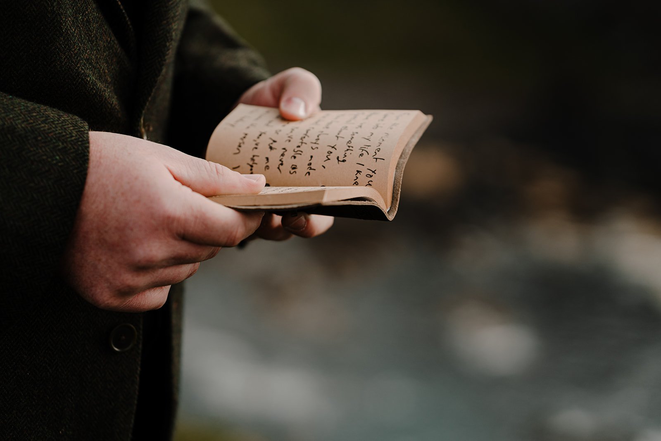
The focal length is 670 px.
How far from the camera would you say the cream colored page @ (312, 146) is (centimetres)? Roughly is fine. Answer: approx. 43 centimetres
